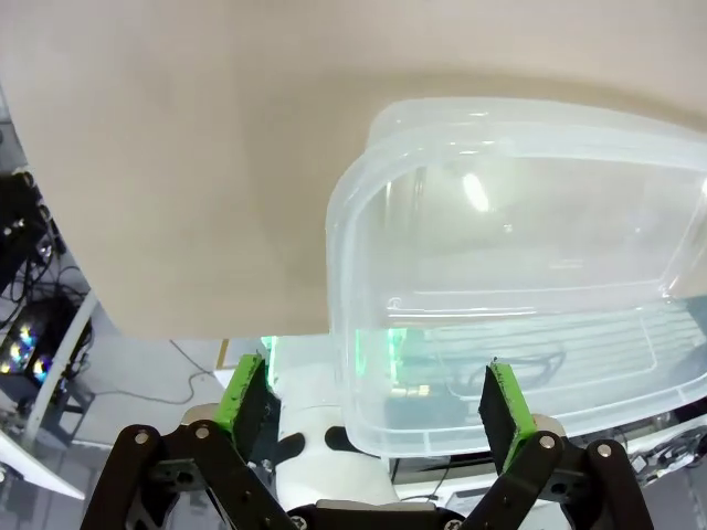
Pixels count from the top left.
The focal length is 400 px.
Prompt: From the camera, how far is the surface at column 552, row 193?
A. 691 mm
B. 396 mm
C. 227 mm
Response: C.

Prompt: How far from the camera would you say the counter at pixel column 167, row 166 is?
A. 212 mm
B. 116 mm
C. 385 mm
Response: A.

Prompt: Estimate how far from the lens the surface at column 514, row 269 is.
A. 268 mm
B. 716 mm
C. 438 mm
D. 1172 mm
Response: A.

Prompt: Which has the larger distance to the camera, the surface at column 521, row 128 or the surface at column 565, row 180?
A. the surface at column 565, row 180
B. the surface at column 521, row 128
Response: A.

